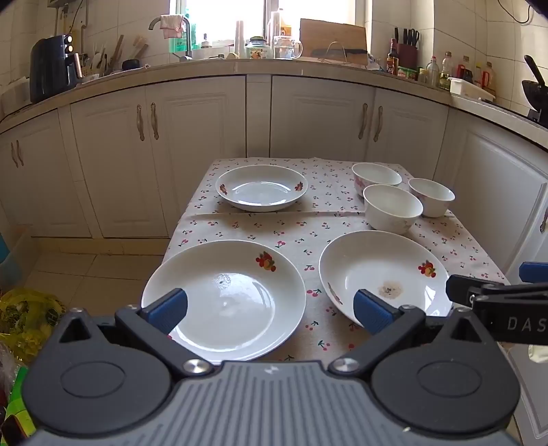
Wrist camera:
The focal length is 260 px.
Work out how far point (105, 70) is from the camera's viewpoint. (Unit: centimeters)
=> around 96.9 centimeters
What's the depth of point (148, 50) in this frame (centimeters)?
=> around 100.5 centimeters
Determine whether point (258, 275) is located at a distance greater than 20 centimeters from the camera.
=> yes
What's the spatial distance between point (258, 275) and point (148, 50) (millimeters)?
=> around 1391 millimeters
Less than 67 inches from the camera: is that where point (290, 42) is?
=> yes
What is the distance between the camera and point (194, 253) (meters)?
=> around 0.326 meters
